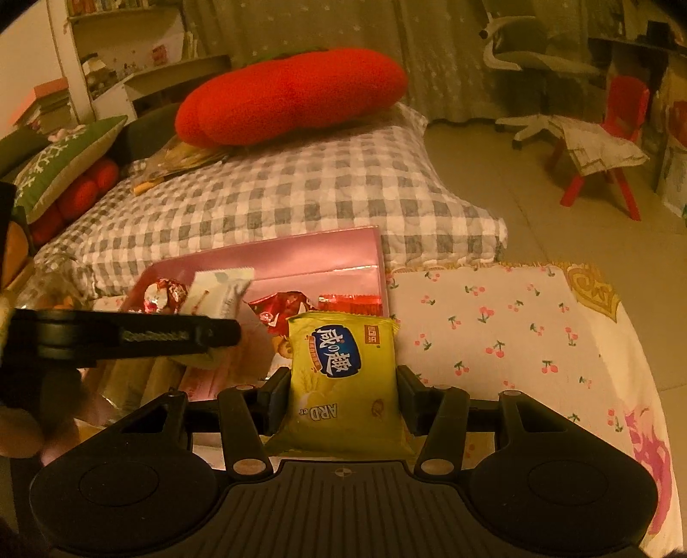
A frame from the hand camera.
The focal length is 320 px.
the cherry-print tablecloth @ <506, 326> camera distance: 23.1 centimetres
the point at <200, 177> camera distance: 41.3 centimetres
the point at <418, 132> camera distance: 53.2 centimetres
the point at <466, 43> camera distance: 127.6 centimetres
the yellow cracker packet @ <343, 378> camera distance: 13.2 centimetres
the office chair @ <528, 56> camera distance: 95.7 centimetres
